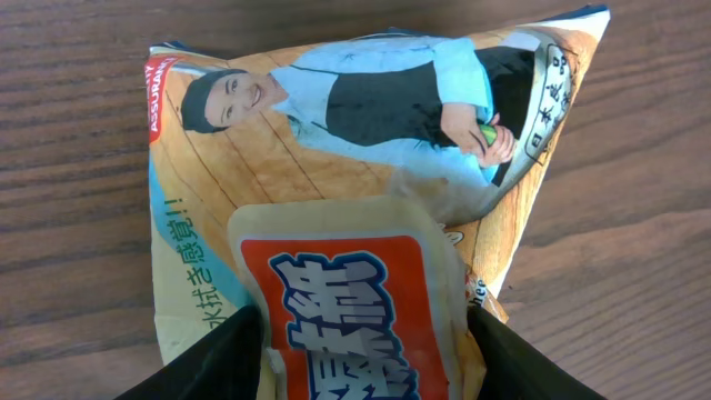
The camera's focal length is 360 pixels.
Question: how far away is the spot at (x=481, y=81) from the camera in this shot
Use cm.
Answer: 7.2

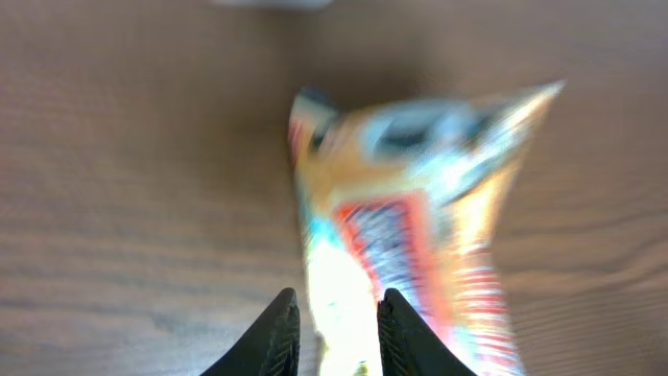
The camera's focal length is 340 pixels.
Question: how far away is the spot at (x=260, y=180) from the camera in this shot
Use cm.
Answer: 19.7

